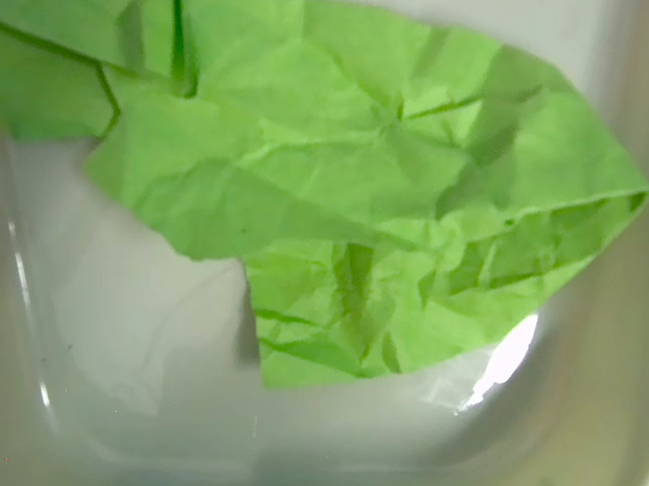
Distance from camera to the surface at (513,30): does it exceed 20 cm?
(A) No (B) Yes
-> A
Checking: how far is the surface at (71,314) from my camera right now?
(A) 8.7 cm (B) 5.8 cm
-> A
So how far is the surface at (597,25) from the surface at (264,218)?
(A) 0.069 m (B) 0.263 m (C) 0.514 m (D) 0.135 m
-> A
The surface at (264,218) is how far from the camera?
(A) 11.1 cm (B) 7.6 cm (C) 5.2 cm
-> B
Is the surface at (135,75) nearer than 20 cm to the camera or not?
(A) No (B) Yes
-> B
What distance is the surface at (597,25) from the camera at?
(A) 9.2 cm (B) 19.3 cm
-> A
